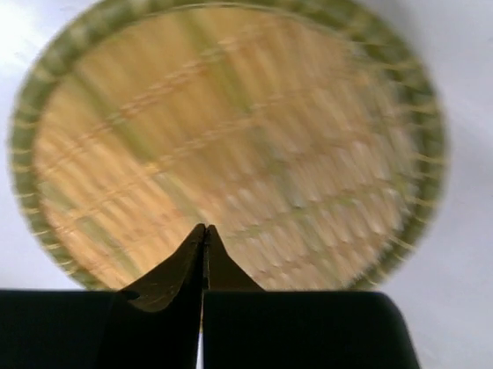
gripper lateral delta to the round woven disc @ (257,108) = 2.1 cm right
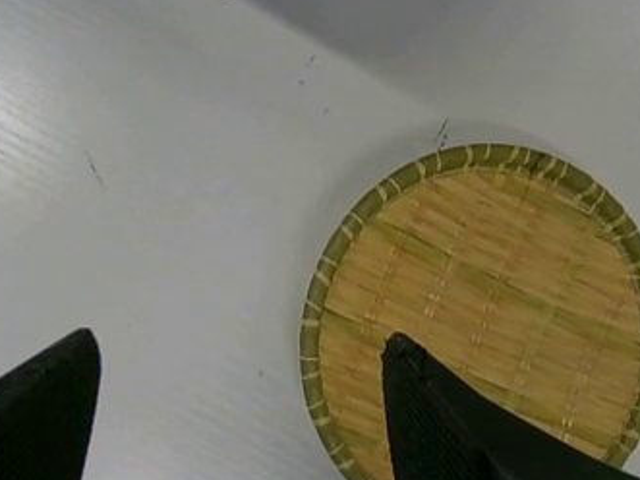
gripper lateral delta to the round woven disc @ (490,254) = 10.7 cm right
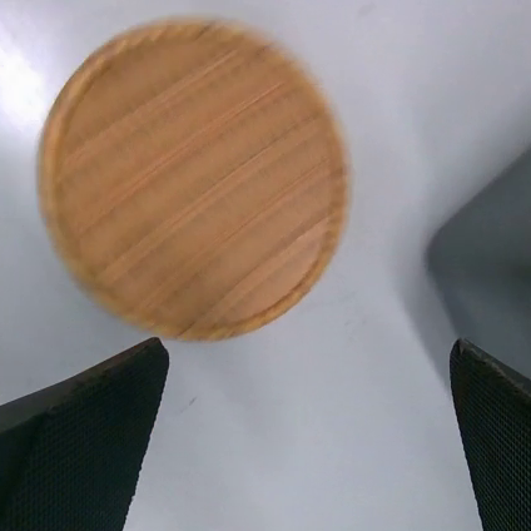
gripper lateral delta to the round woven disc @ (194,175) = 7.2 cm left
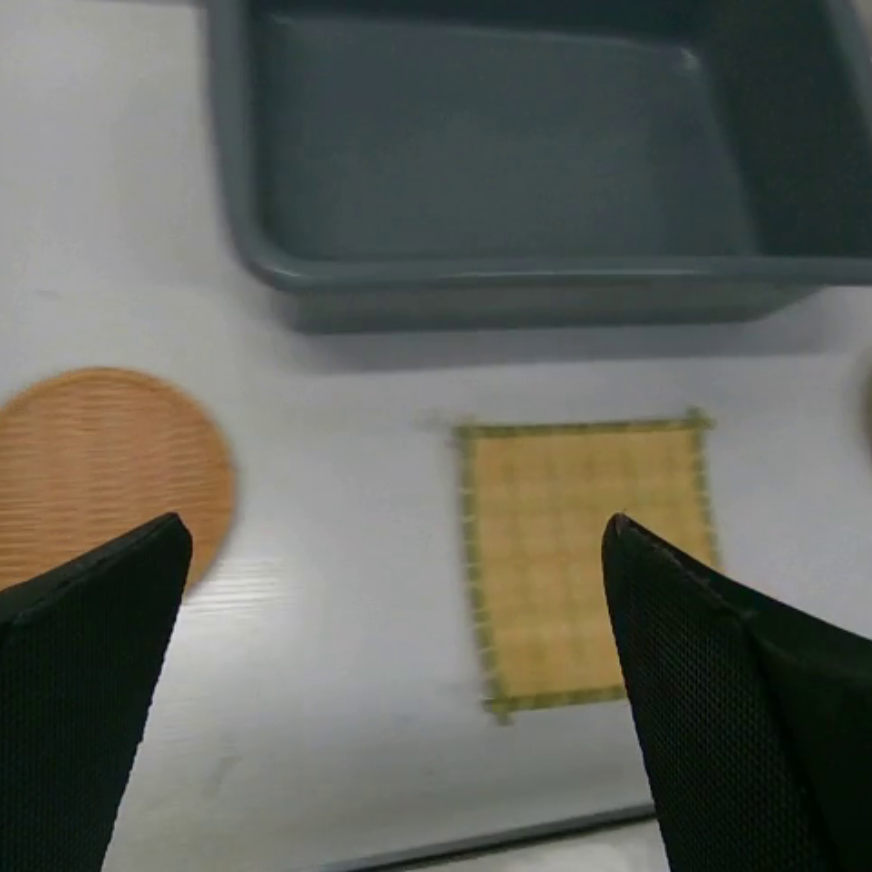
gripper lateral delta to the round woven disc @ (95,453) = 21.5 cm left
